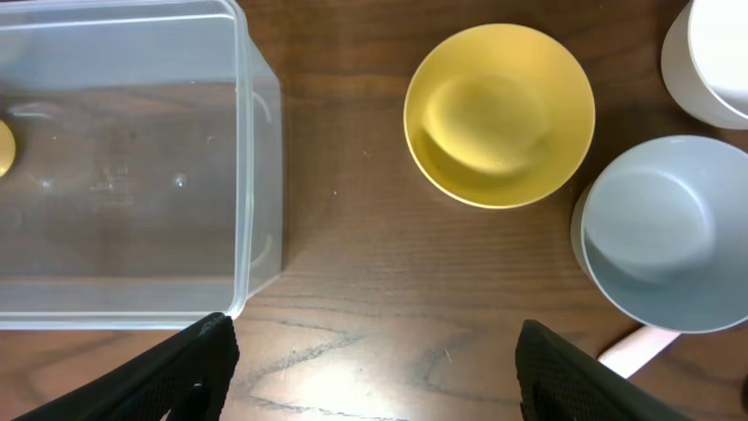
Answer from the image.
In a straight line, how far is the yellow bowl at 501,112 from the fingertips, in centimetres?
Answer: 23.8
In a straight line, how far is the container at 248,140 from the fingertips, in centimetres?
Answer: 15.0
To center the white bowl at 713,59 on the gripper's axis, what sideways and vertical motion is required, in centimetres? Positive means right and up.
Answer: [24.5, 5.7]
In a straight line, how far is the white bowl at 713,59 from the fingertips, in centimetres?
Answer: 33.5
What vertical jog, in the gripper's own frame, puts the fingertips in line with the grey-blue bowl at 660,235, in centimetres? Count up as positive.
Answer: -5.8
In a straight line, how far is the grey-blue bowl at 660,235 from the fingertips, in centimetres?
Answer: 27.2
